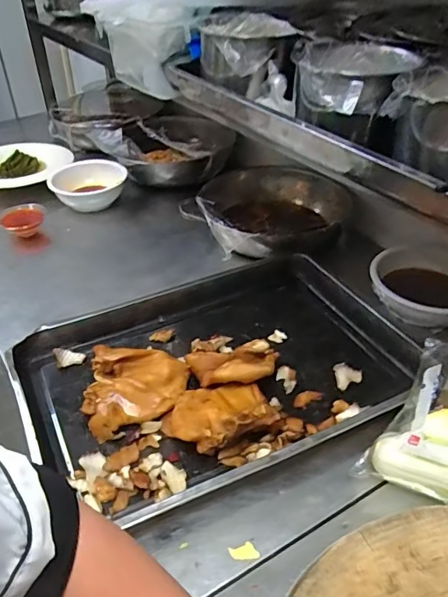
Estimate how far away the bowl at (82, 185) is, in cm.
126.1
